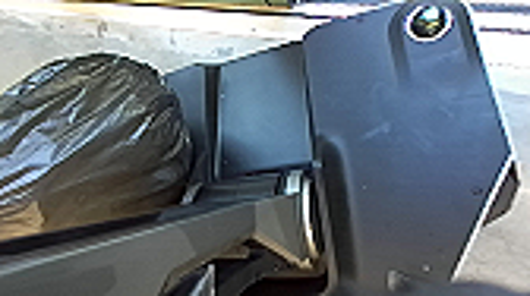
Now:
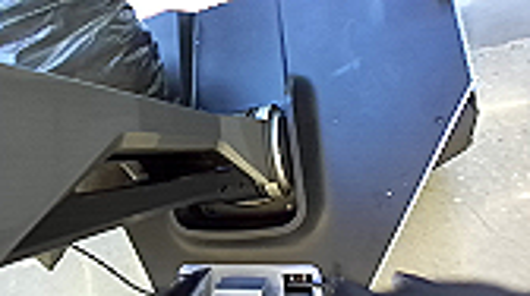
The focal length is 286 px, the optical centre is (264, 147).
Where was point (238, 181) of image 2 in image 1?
[272, 263]
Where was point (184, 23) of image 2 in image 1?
[210, 77]
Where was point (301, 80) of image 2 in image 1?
[329, 142]
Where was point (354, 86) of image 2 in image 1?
[385, 151]
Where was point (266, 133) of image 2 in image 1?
[298, 207]
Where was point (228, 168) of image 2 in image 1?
[263, 252]
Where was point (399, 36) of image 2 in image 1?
[431, 101]
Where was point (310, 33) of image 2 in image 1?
[338, 94]
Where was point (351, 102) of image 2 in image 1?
[383, 167]
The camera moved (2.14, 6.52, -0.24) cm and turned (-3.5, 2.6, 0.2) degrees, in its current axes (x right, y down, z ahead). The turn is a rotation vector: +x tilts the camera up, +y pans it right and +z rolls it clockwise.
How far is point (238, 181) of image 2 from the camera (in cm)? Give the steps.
Same point in image 1: (272, 263)
Lens distortion: small
Without the rotation = (272, 263) rotated by (3.5, -2.6, -0.2) degrees = (259, 243)
Shift in y = 243 - 181 = 62 px
Pixels from centre = 243 - 147 = 96 px
Depth = (focal length · move down - pixels from centre · move ahead) / shift = (286 · 6.52 - 96 · (-0.24)) / 62 = (1864.72 - (-23.04)) / 62 = 1887.76 / 62 = 30.4 cm
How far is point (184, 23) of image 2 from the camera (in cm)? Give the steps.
Same point in image 1: (210, 77)
Lens distortion: small
Without the rotation = (210, 77) rotated by (3.5, -2.6, -0.2) degrees = (195, 58)
Shift in y = 58 - 23 = 35 px
Pixels from centre = 58 - 147 = -89 px
Depth = (focal length · move down - pixels from centre · move ahead) / shift = (286 · 6.52 - (-89) · (-0.24)) / 35 = (1864.72 - 21.36) / 35 = 1843.36 / 35 = 52.7 cm
